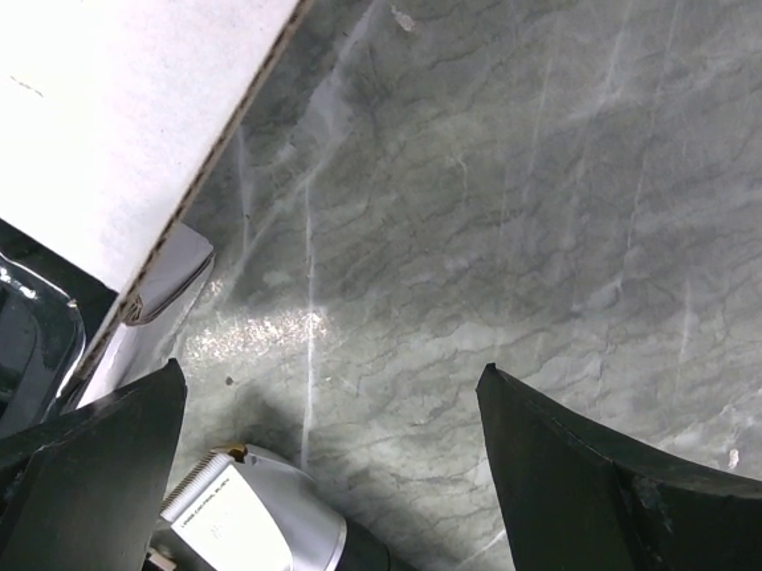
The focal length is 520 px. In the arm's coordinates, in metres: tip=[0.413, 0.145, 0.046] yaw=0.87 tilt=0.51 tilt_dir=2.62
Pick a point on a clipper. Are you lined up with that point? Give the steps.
Clipper: pixel (265, 531)
Spot straight below the gripper: (342, 335)
Error right in the image ≈ -0.022 m
Error up in the image ≈ -0.059 m
Image right, in the arm's axes = (cos(yaw), sin(yaw)) = (cos(0.87), sin(0.87)) = (0.645, 0.764)
Image up, in the arm's axes = (-sin(yaw), cos(yaw)) = (-0.764, 0.645)
Move = error right × image right + error up × image up = -0.022 × (0.645, 0.764) + (-0.059) × (-0.764, 0.645) = (0.031, -0.055) m
New position = tip + move = (0.413, 0.145) + (0.031, -0.055) = (0.444, 0.090) m
Length of the move = √(0.031² + (-0.055)²) = 0.063 m
Lined up (within 0.02 m)? 0.063 ≥ 0.02, so no
